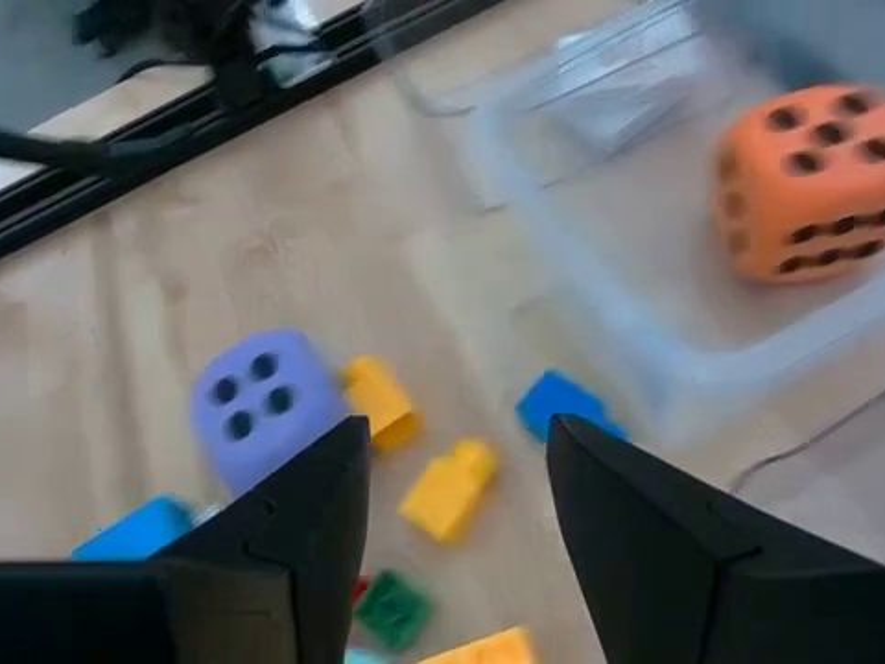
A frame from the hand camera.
I'm aiming for the small yellow brick located at (378, 397): left or right from here?
Answer:
Left.
Which side of the fingers is the small green four-stud plastic brick located at (393, 607) on, and how far over, in mm?
Answer:
Left by 14 millimeters.
Could you tell me how far to the left or right the blue plastic brick located at (557, 397) is from the fingers, in mm?
Answer:
Right by 78 millimeters.
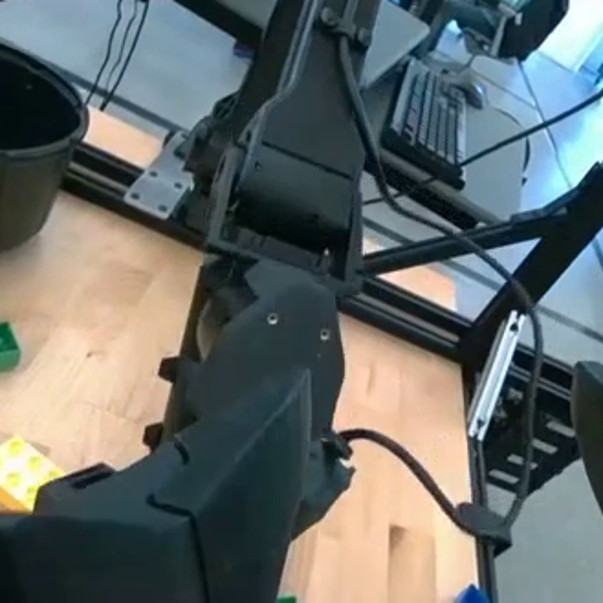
I'm aiming for the small yellow brick: left or right from here?
Answer:
Left.
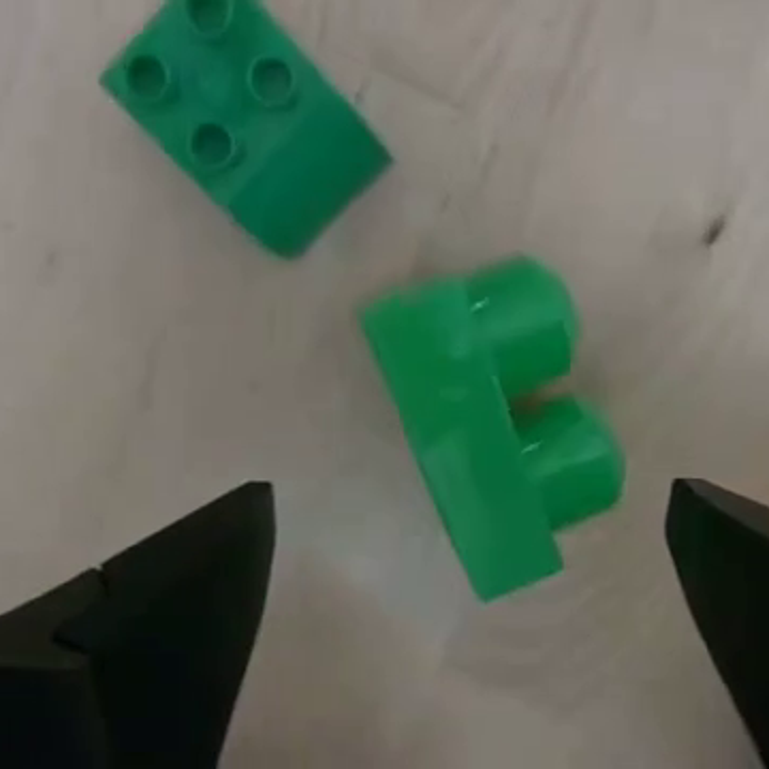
I'm aiming for the small studded green brick located at (212, 77): left or right from here?
Answer:
Left.
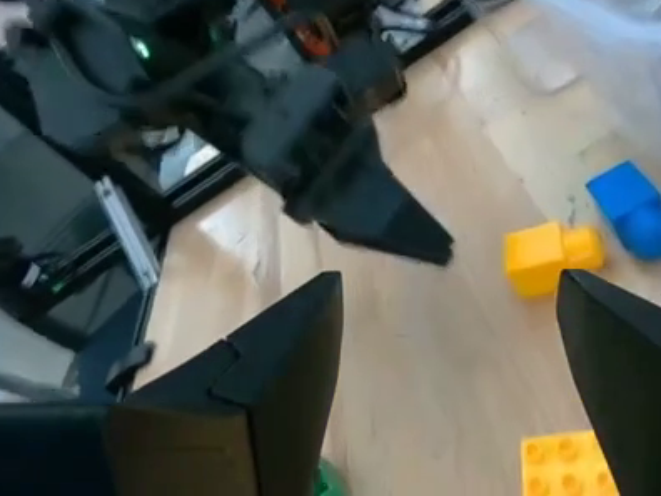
I'm aiming for the yellow brick located at (563, 460): left or right from here?
Answer:
Right.
